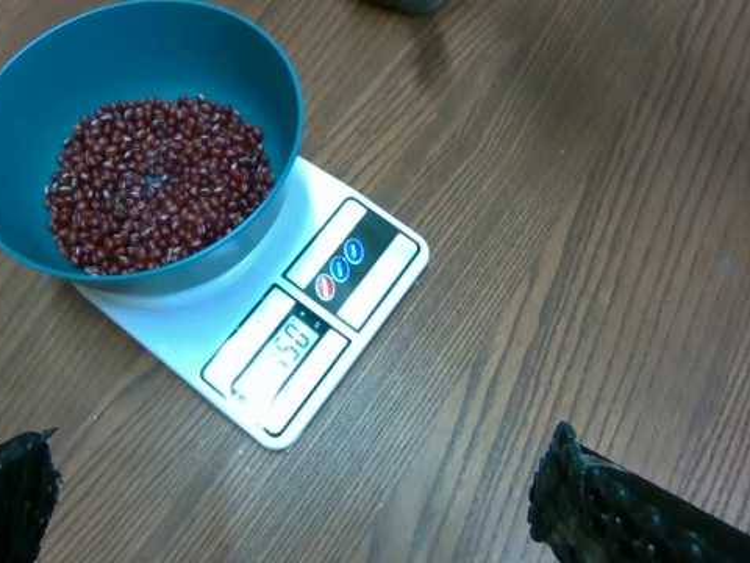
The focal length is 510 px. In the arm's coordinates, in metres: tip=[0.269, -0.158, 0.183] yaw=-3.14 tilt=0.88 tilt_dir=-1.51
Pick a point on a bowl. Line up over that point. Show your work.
Bowl: pixel (192, 46)
Going straight down, the gripper lands at: (326, 492)
Offset right in the picture ≈ -0.072 m
Offset up in the picture ≈ 0.233 m
Picture right, in the arm's axes = (cos(yaw), sin(yaw)) = (cos(-3.14), sin(-3.14)) = (-1.000, -0.002)
Picture up, in the arm's axes = (-sin(yaw), cos(yaw)) = (0.002, -1.000)
Move = offset right × picture right + offset up × picture up = -0.072 × (-1.000, -0.002) + 0.233 × (0.002, -1.000) = (0.072, -0.233) m
New position = tip + move = (0.269, -0.158) + (0.072, -0.233) = (0.341, -0.391) m
Distance to move = √(0.072² + (-0.233)²) = 0.244 m
Lined up already (within 0.02 m)? 0.244 ≥ 0.02, so no
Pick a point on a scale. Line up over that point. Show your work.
Scale: pixel (339, 268)
Going straight down, the gripper lands at: (326, 492)
Offset right in the picture ≈ 0.009 m
Offset up in the picture ≈ 0.121 m
Picture right, in the arm's axes = (cos(yaw), sin(yaw)) = (cos(-3.14), sin(-3.14)) = (-1.000, -0.002)
Picture up, in the arm's axes = (-sin(yaw), cos(yaw)) = (0.002, -1.000)
Move = offset right × picture right + offset up × picture up = 0.009 × (-1.000, -0.002) + 0.121 × (0.002, -1.000) = (-0.009, -0.121) m
New position = tip + move = (0.269, -0.158) + (-0.009, -0.121) = (0.260, -0.279) m
Distance to move = √((-0.009)² + (-0.121)²) = 0.121 m
Lined up already (within 0.02 m)? 0.121 ≥ 0.02, so no
